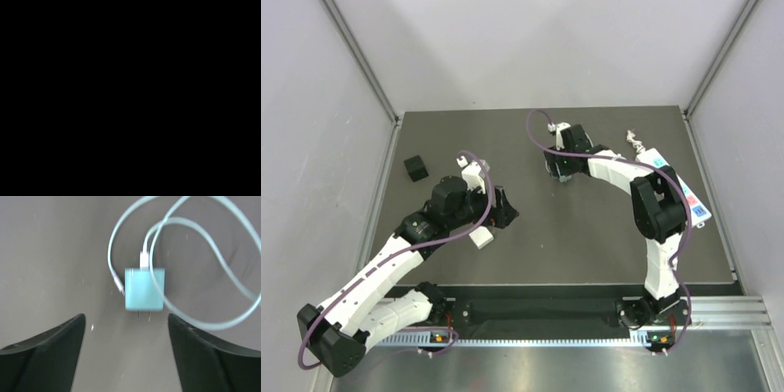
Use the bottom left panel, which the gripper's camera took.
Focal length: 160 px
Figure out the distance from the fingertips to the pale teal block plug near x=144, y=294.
Straight-line range from the fingertips to the pale teal block plug near x=144, y=294: 3.3cm.

